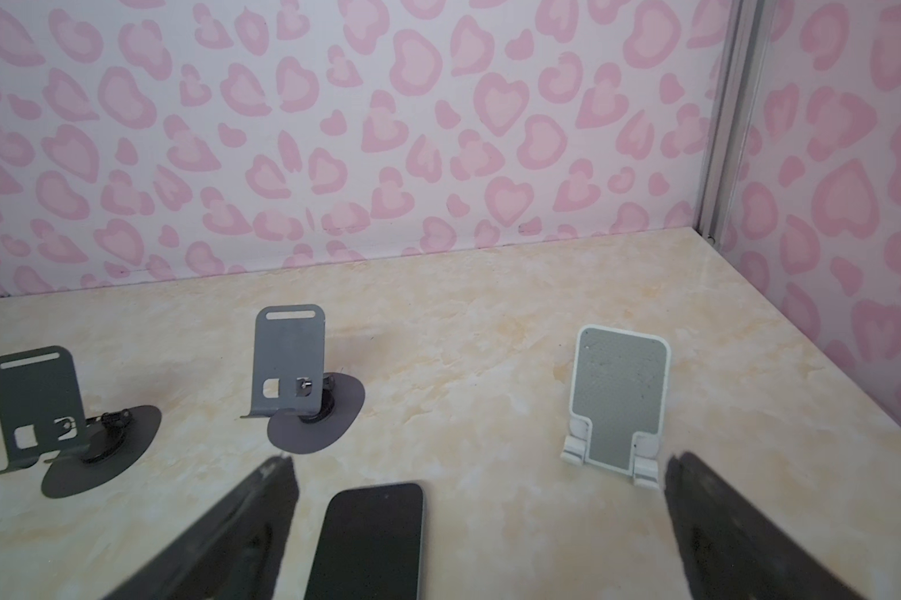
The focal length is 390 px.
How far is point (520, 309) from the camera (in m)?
0.45
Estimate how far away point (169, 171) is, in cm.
56.0
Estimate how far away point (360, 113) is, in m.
0.53
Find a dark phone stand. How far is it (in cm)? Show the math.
Location: (314, 409)
Opposite edges: (296, 453), (317, 305)
Size in pixels = √((317 - 296)² + (453 - 305)²) = 149 px
Physical size ≈ 12.2 cm
Distance = focal length × physical size / size in pixels = 390 × 12.2 / 149 = 31.9 cm
